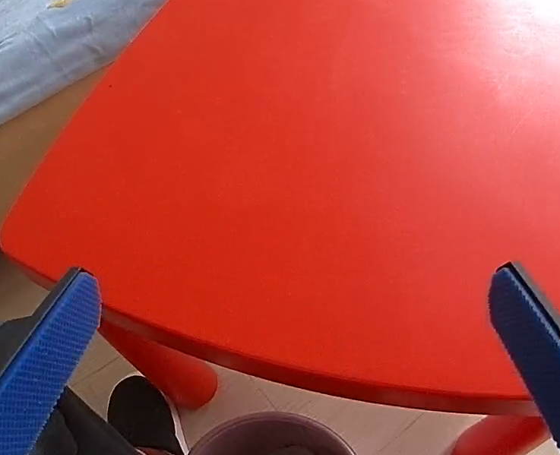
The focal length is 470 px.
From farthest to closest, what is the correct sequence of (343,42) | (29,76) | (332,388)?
(29,76) → (343,42) → (332,388)

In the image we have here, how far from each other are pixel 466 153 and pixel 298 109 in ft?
0.474

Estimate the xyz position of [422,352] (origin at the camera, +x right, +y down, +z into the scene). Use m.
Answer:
(0.080, 0.074, 0.255)

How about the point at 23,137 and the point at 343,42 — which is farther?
the point at 23,137

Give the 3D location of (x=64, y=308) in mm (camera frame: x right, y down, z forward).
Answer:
(-48, 20, 98)

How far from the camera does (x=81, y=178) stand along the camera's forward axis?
38.4 cm

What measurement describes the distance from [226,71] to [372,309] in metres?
0.274

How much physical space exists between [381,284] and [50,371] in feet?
0.737

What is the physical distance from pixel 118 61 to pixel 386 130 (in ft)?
1.018

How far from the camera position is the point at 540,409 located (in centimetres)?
8.4

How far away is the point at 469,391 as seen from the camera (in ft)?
0.775

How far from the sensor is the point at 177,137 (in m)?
0.392

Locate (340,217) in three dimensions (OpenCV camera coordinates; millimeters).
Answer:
(41, -6, 318)

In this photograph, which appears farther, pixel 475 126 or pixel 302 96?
pixel 302 96

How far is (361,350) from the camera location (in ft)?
0.866

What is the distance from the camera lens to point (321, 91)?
1.290ft

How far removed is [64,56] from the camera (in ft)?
2.247

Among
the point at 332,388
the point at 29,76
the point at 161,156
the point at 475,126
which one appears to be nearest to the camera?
the point at 332,388

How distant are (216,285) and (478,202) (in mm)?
185

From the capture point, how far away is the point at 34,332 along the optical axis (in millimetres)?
87

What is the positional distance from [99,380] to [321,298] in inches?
26.23

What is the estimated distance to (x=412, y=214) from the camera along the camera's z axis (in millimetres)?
309

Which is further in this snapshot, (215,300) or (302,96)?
(302,96)
